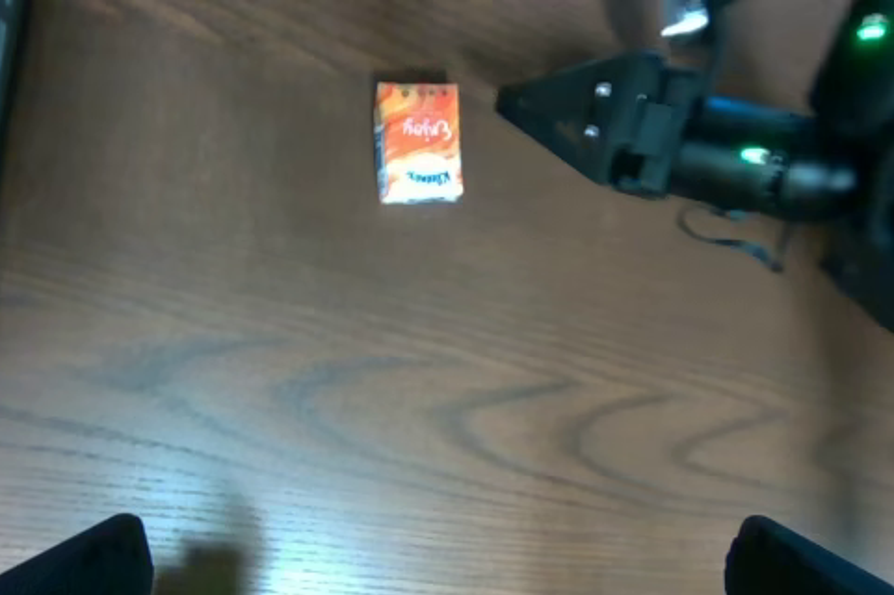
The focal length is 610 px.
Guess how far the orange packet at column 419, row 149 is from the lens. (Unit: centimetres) Depth: 38.9 centimetres.
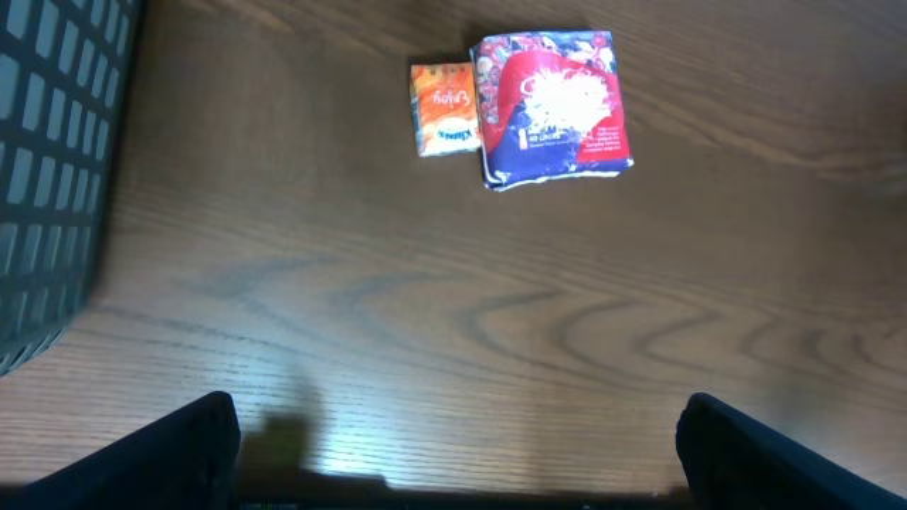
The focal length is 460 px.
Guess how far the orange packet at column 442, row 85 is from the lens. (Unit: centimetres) Depth: 38.9 centimetres.
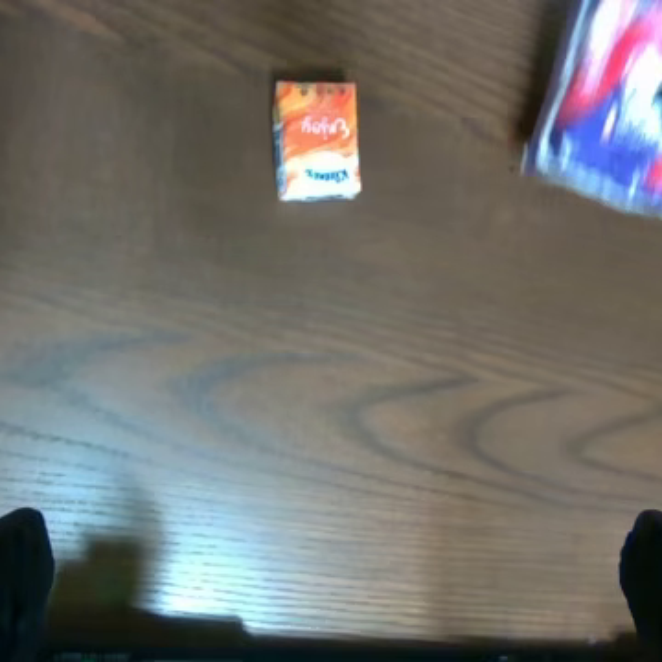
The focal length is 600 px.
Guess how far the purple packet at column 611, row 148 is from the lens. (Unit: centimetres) Depth: 44.0 centimetres.
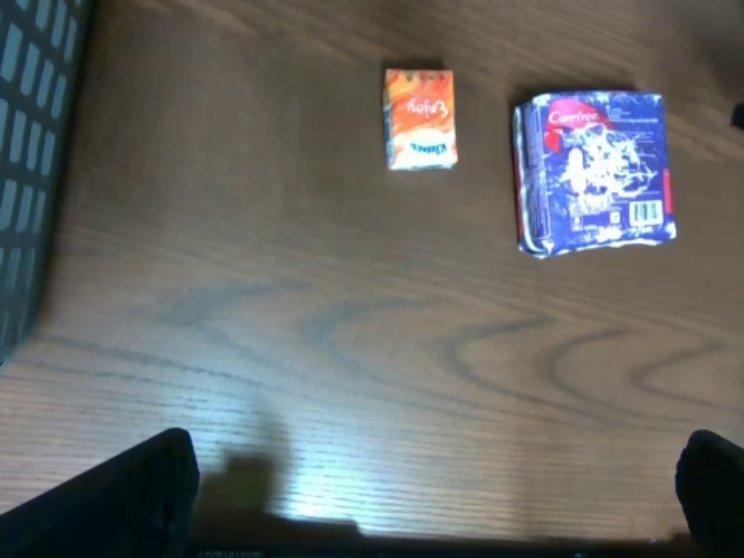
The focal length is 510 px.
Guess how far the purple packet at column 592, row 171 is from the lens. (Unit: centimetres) Depth: 39.9 centimetres.
